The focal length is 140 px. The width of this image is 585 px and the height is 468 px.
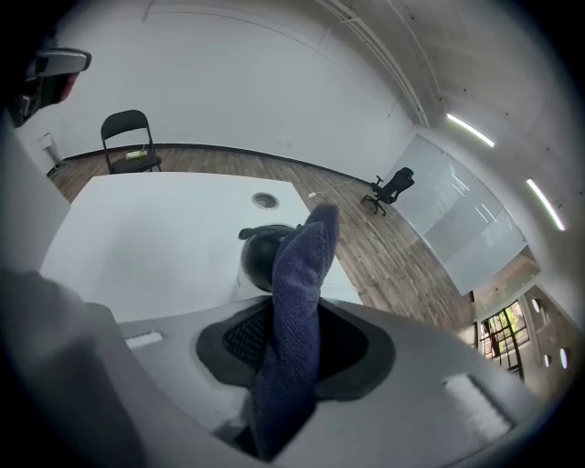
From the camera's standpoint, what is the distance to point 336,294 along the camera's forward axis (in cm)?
20.7

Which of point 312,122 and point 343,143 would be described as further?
point 343,143

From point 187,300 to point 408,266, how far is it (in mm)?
2453

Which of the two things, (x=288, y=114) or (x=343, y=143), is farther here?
(x=343, y=143)

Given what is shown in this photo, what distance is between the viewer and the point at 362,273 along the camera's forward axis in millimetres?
1286

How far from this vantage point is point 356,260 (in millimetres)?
1384

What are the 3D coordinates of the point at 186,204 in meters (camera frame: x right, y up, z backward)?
(-0.202, 0.051, -0.218)

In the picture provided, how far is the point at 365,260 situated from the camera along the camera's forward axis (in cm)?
143.7

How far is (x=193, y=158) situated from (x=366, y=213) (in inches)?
113.86

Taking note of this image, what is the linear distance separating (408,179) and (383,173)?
6.786 ft

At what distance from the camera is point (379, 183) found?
384.0 centimetres

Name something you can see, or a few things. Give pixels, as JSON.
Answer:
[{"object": "dark blue cloth", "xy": [297, 303]}]

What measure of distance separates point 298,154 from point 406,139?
127.12 inches

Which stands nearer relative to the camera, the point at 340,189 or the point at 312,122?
the point at 312,122

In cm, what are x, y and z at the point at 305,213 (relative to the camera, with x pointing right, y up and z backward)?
(2.5, 4.4, -33.3)

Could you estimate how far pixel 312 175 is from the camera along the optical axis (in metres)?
2.552

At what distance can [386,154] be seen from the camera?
3.138m

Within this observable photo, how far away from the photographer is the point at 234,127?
176.6 centimetres
